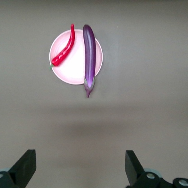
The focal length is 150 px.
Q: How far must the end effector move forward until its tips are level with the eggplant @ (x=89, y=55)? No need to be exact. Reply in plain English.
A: Along where the gripper points, the separation between its tips and the eggplant @ (x=89, y=55) is 37 cm.
